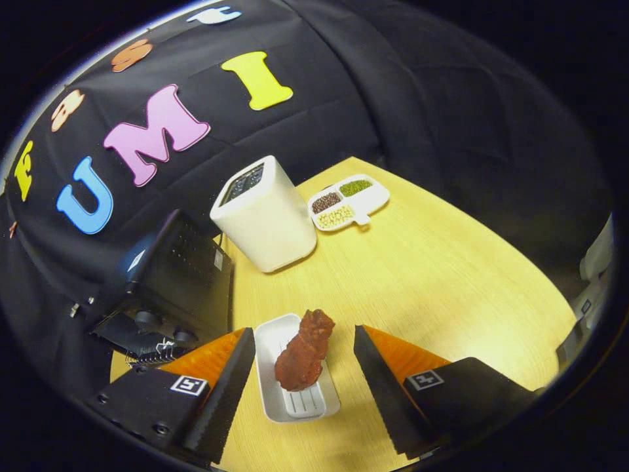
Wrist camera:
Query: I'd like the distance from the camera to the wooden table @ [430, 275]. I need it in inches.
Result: 8.1
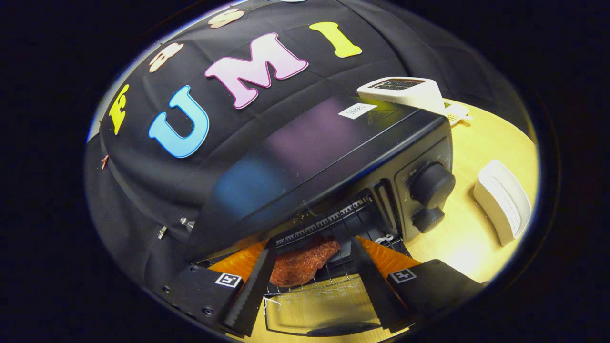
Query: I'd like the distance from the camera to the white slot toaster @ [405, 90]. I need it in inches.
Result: 7.1
